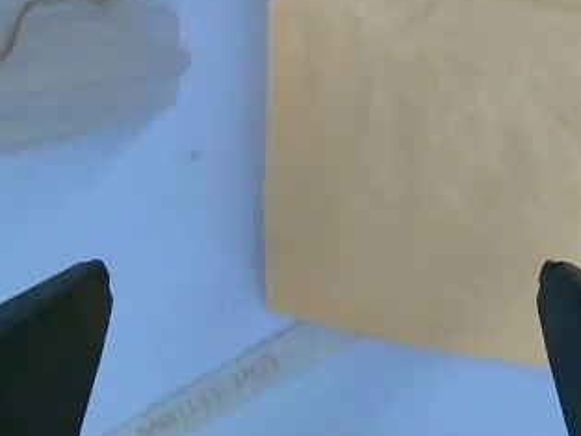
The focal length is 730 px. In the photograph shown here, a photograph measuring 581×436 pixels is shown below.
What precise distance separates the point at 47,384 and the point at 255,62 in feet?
1.007

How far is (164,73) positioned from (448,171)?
161 mm

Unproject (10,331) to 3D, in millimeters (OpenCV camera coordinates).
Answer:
(-40, 16, 106)

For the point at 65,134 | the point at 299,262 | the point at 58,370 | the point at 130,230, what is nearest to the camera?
the point at 58,370

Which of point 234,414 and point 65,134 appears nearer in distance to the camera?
point 65,134

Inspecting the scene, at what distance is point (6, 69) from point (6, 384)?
0.185 meters

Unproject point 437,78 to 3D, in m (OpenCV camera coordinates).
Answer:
(0.077, -0.073, 0.376)

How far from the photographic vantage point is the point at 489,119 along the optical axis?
0.374 m

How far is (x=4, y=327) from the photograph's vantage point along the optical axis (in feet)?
0.344

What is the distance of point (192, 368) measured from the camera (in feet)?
1.500

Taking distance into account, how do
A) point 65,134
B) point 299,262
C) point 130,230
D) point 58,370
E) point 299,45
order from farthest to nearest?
point 130,230 → point 299,262 → point 299,45 → point 65,134 → point 58,370

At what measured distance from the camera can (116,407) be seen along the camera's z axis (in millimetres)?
479

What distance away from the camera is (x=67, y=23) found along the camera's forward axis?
0.960 ft

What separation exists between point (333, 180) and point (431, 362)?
0.386ft

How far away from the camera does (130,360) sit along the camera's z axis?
1.538 feet

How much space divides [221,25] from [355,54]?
0.078 meters

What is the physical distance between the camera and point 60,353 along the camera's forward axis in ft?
0.408

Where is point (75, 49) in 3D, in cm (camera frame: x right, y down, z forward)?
(-8.8, -6.9, 29.9)

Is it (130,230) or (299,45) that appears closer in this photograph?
(299,45)

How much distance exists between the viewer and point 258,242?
42.7 cm

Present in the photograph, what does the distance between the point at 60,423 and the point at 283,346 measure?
0.316m

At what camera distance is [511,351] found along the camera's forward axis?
1.309ft

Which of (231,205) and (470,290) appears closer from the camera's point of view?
(470,290)
